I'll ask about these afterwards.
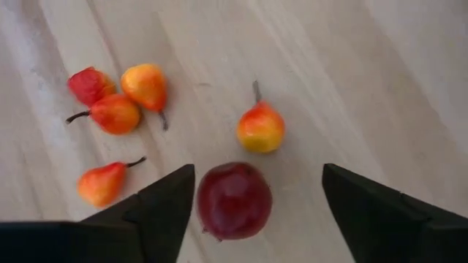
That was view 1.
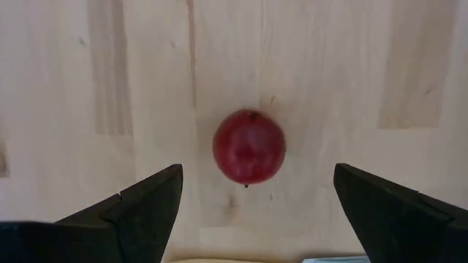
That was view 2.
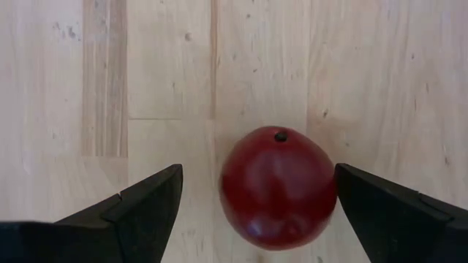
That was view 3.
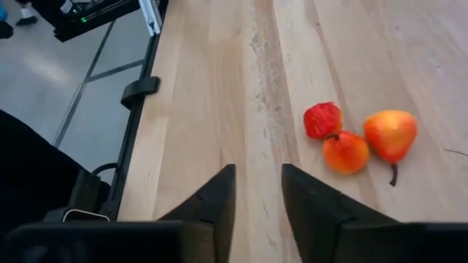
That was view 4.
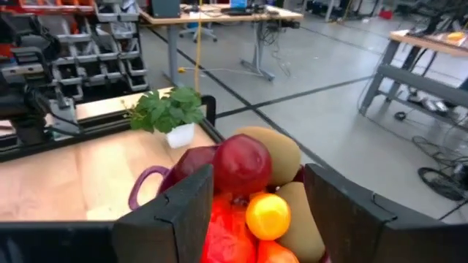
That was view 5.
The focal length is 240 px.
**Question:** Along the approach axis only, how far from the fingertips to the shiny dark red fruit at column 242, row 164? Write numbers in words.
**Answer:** Six centimetres

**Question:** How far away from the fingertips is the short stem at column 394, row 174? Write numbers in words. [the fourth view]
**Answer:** Eleven centimetres

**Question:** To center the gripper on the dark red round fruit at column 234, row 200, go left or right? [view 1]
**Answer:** Left

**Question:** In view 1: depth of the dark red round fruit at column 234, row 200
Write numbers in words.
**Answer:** Thirteen centimetres

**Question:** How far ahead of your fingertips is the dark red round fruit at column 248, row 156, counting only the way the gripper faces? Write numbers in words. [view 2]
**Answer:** Three centimetres

